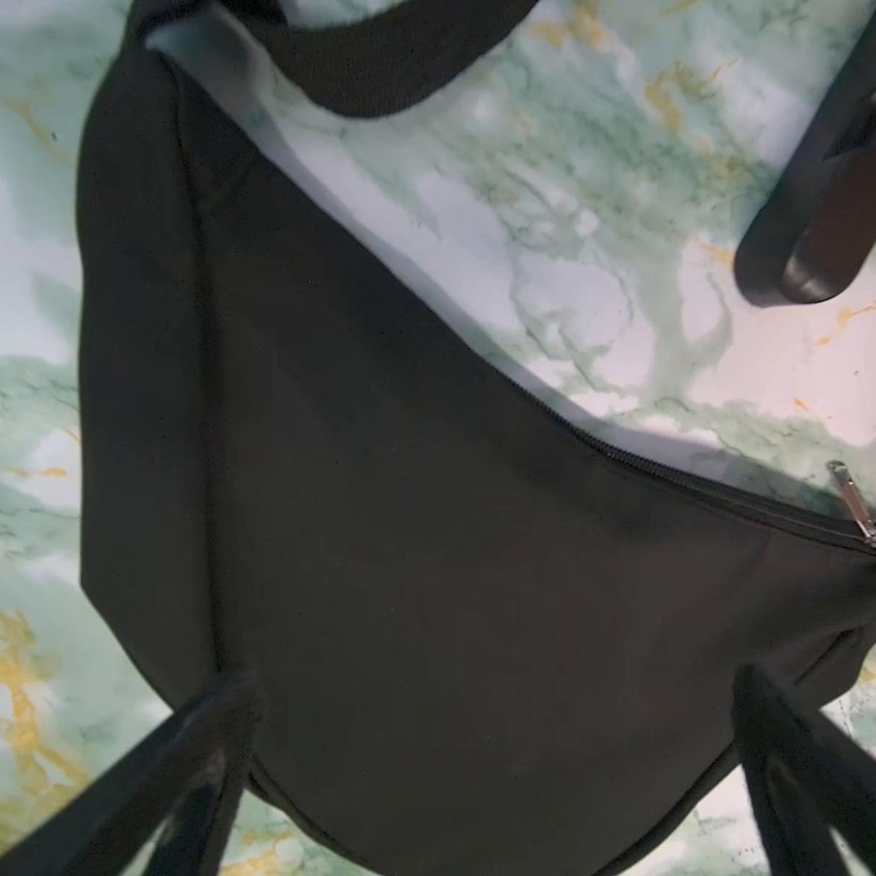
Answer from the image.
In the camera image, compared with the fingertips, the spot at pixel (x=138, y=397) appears higher.
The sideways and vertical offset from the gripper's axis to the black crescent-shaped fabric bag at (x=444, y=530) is 0.6 inches to the left and 0.8 inches down.
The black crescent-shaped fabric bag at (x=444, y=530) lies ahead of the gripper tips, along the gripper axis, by 2.8 inches.
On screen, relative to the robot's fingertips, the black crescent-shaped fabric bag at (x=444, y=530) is higher.
